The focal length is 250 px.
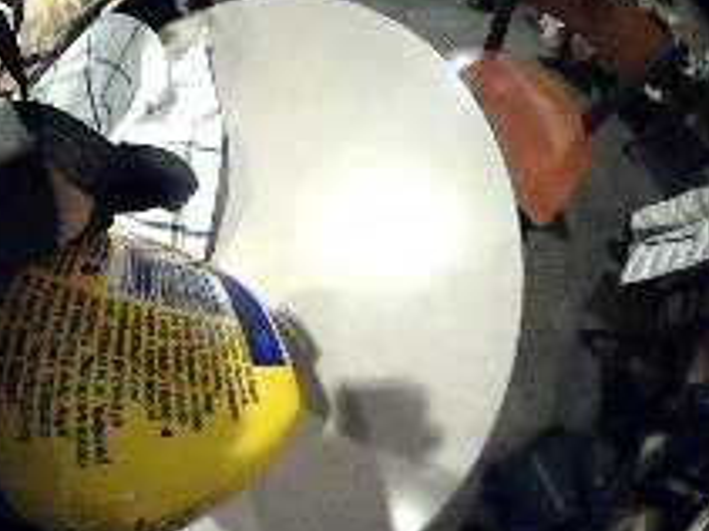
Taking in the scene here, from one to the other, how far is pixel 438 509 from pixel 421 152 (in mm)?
207

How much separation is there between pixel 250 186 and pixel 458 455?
0.643 ft

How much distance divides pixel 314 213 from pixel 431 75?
13.5 centimetres

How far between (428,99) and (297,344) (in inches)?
6.88

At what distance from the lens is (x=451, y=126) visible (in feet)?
0.47

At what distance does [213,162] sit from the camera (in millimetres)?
140

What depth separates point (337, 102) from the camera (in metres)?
0.15

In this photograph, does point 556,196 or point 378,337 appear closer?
point 378,337

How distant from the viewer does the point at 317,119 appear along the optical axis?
0.15 meters

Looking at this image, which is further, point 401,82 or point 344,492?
point 401,82

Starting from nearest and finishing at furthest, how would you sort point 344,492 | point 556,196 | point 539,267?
point 344,492 → point 556,196 → point 539,267

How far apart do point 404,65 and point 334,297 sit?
17.5cm

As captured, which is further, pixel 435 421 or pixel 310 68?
pixel 310 68

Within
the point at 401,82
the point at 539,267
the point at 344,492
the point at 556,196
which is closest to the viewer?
the point at 344,492

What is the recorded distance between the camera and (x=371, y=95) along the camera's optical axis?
15.4cm

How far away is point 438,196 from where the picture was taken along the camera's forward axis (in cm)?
13.6

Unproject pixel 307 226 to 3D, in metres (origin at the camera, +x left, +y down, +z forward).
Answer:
(0.026, -0.022, 0.139)

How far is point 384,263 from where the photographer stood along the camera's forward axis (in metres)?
0.13

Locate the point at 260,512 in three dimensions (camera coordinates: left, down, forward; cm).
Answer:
(5.7, 15.8, 10.9)

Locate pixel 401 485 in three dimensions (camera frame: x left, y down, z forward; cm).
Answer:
(-2.9, 11.9, 10.7)

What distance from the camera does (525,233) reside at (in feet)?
2.90

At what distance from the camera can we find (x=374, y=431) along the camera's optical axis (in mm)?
115
